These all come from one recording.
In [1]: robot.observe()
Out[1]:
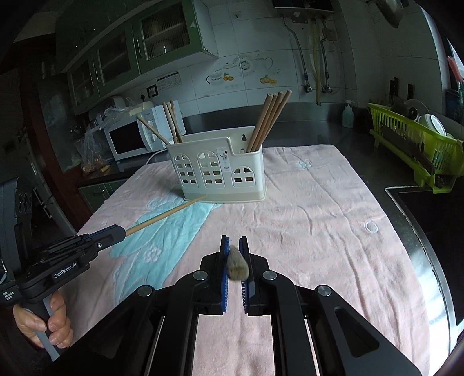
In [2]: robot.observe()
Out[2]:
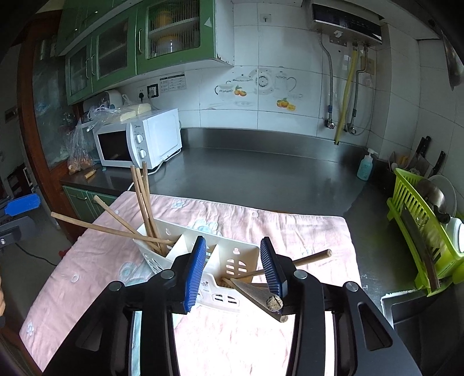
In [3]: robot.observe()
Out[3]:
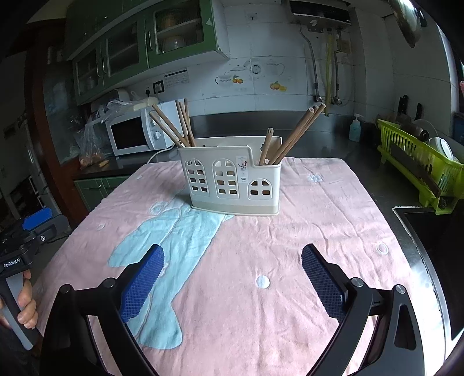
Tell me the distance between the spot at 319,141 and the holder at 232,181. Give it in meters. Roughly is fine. 0.69
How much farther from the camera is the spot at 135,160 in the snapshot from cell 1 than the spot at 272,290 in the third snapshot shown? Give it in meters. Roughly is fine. 0.68
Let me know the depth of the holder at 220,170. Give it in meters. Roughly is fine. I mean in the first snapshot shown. 0.34
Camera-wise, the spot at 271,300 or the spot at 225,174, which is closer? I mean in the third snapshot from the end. spot at 271,300
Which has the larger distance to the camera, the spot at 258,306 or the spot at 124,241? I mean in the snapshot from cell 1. spot at 124,241
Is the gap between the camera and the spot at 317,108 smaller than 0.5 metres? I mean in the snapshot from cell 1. no
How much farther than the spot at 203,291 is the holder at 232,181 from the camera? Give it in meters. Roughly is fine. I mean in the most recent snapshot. 0.10
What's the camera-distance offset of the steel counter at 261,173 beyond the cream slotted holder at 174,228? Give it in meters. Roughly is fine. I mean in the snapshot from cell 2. 0.46
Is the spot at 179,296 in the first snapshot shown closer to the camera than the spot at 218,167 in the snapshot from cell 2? yes
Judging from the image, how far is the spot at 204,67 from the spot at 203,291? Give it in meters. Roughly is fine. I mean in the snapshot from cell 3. 1.16
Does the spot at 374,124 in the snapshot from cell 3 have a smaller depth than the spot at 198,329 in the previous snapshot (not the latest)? no
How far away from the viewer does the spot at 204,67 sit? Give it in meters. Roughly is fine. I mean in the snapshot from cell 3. 0.89
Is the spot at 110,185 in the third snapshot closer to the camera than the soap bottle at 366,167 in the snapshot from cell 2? no
